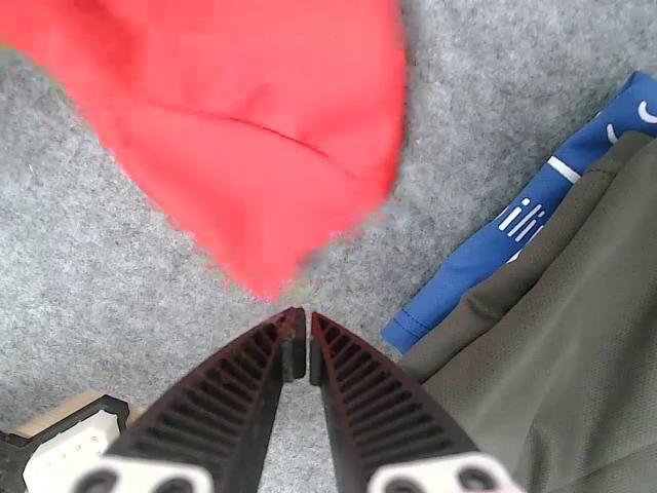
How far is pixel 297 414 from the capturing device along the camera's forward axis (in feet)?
0.885

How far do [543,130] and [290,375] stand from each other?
171 mm

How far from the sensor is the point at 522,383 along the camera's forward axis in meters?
0.196

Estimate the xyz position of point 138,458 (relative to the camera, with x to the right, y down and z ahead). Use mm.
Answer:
(-33, 35, 77)

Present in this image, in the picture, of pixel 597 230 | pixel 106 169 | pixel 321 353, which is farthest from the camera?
pixel 106 169

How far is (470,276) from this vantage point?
211 millimetres

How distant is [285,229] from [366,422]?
15.0cm

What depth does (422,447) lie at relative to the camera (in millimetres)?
84

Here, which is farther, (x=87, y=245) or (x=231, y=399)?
(x=87, y=245)

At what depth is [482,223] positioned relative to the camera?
0.233 meters

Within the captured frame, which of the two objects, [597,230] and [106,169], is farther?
[106,169]

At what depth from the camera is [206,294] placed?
24.1 cm

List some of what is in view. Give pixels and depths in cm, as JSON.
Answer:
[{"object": "olive shirt", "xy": [559, 319], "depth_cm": 18.6}]

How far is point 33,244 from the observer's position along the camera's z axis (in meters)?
0.227

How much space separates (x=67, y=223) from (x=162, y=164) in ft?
0.190

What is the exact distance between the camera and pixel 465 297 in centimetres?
20.0

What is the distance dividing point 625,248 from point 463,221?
0.073 meters

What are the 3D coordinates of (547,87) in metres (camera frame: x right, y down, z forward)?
(0.095, -0.072, 0.211)
